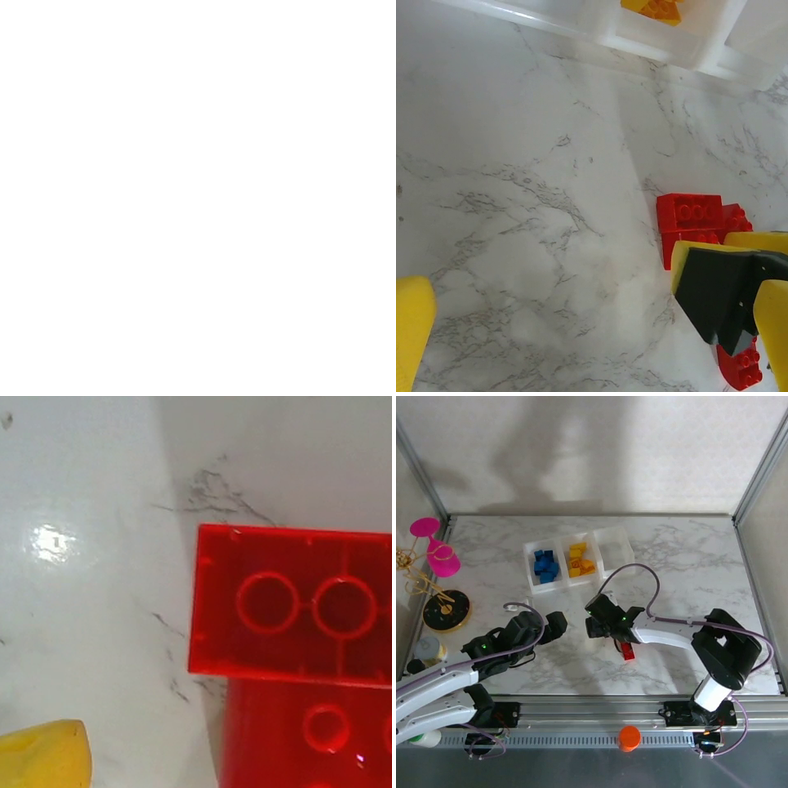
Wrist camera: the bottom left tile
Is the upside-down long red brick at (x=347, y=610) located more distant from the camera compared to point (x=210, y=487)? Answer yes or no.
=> No.
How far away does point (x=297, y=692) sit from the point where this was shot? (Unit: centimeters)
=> It's roughly 10 centimeters from the lens.
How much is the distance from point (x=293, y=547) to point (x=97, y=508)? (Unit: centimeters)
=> Roughly 6 centimeters.
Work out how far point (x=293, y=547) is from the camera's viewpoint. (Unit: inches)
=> 4 inches from the camera.
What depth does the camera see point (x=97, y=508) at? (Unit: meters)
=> About 0.14 meters from the camera.
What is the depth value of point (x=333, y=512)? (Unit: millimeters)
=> Approximately 123 millimeters.
